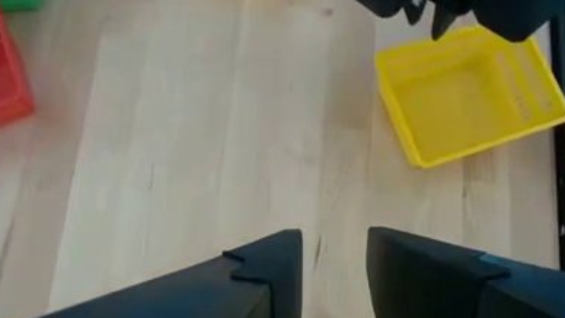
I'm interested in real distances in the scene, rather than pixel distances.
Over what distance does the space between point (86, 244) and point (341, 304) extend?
0.244 meters

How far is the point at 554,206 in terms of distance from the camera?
470 millimetres

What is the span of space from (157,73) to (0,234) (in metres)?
0.212

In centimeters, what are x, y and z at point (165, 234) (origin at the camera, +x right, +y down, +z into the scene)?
(-11.0, 7.1, 44.3)

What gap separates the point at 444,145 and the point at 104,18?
37.5cm

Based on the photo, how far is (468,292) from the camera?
63mm

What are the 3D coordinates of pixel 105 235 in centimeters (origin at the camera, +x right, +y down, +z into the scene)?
(-16.6, 7.2, 44.0)

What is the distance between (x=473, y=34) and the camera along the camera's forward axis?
1.482ft

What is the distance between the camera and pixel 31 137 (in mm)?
460

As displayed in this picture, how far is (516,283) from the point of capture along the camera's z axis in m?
0.059

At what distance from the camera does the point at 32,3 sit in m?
0.482

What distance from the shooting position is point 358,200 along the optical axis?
18.08 inches

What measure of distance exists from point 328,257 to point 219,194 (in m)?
0.120

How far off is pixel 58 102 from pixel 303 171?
0.826 feet

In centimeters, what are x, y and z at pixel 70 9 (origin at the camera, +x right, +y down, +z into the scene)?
(-22.2, -15.6, 49.8)

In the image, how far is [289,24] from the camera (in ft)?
1.651

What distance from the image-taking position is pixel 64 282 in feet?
1.406

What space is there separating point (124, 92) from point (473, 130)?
0.357 m
